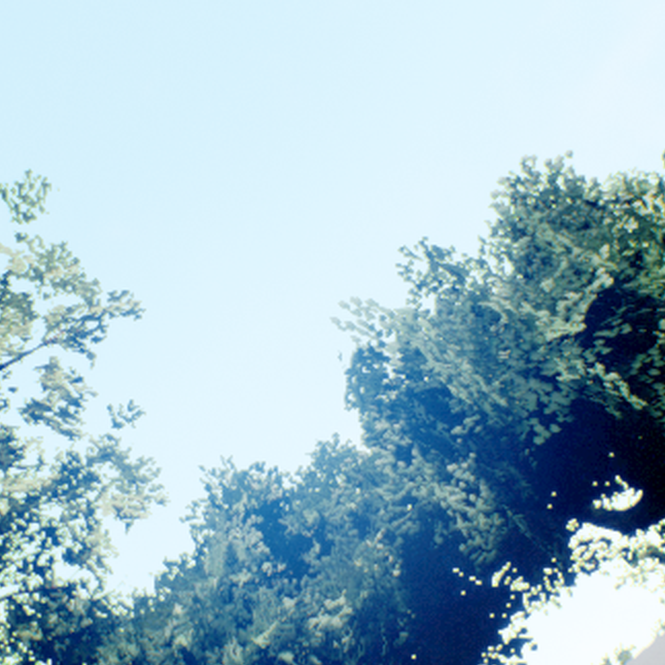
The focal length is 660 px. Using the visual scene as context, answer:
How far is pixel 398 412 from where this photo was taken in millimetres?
31210

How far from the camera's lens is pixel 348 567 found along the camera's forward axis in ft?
116

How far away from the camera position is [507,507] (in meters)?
25.0

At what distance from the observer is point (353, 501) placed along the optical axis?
44.9 m

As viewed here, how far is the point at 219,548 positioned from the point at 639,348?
24819mm

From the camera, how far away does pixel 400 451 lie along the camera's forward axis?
29542 millimetres

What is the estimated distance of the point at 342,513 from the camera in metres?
47.4

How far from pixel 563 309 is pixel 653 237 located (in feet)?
11.8

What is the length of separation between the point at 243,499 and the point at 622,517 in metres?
25.5

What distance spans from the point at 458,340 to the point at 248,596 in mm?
22542

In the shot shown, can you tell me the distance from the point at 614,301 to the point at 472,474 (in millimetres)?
9597

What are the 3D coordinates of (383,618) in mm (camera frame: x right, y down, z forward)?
(2688, 15742, 35555)

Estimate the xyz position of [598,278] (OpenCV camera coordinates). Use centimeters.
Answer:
(806, -155, 2134)

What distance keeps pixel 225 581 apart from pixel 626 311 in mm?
24372

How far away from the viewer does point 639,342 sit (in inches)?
846

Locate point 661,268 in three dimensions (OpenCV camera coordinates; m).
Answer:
(10.74, -1.99, 23.11)

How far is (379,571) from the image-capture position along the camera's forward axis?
114ft

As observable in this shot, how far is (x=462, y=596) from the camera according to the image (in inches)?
1433
